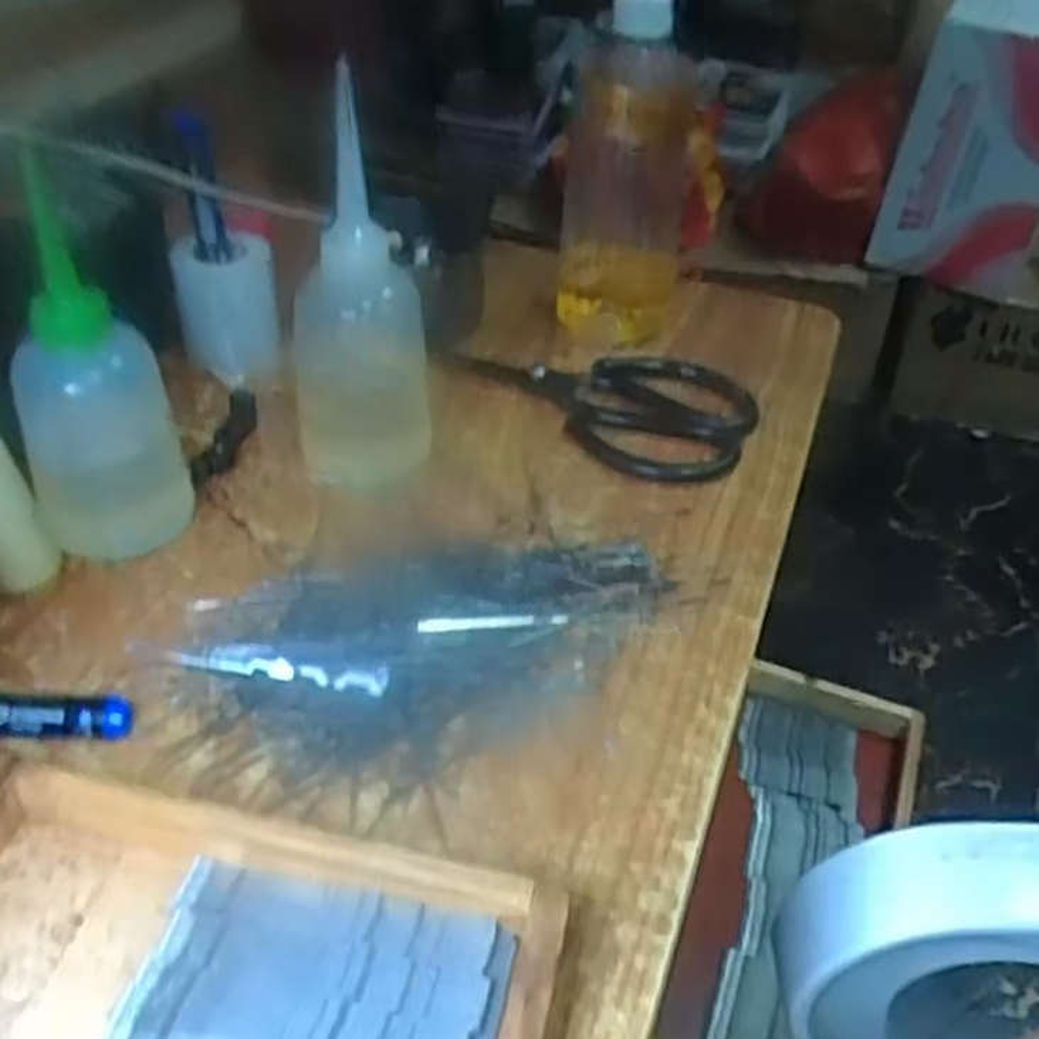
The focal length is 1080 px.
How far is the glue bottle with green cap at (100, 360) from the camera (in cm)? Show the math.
Opposite edges: (22, 150), (135, 557)
Actual size across the view ≈ 17.3 cm
Size in pixels = √((135 − 22)² + (557 − 150)²) = 422 px
Depth = focal length × actual size ÷ size in pixels = 1080 × 17.3 ÷ 422 = 44.3 cm
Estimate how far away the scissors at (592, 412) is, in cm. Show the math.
Opposite edges: (442, 353), (757, 420)
Actual size across the view ≈ 17.5 cm
Size in pixels = √((757 − 442)² + (420 − 353)²) = 322 px
Depth = focal length × actual size ÷ size in pixels = 1080 × 17.5 ÷ 322 = 58.7 cm
